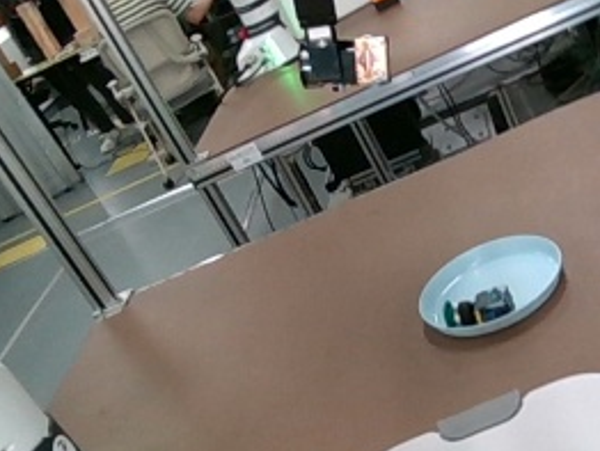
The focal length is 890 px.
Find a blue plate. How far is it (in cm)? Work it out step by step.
Position in the image: (523, 264)
Opposite edges: (425, 320), (560, 252)
Apparent size = sqrt((560 - 425)**2 + (320 - 252)**2) = 151 px
Real size ~ 18.3 cm
Distance from the camera = focal length * real size / apparent size = 890 * 18.3 / 151 = 107.9 cm
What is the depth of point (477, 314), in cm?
102.6
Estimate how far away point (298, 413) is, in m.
1.038
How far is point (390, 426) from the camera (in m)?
0.943
